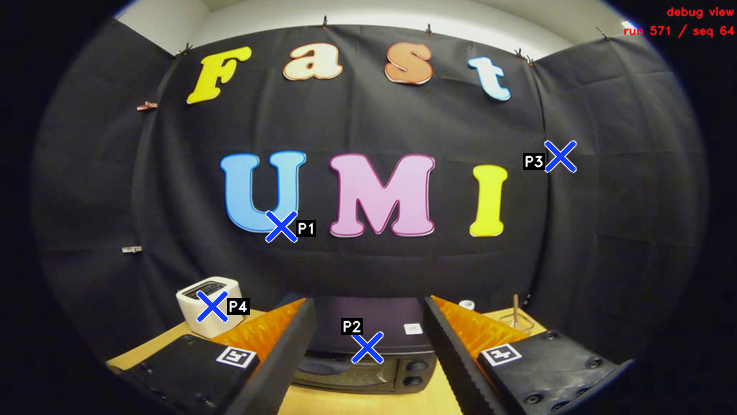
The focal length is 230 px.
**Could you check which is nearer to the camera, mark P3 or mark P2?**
mark P2

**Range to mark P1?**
around 0.743 metres

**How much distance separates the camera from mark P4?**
around 0.470 metres

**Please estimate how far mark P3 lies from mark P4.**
around 1.409 metres

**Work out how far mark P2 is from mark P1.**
around 0.548 metres

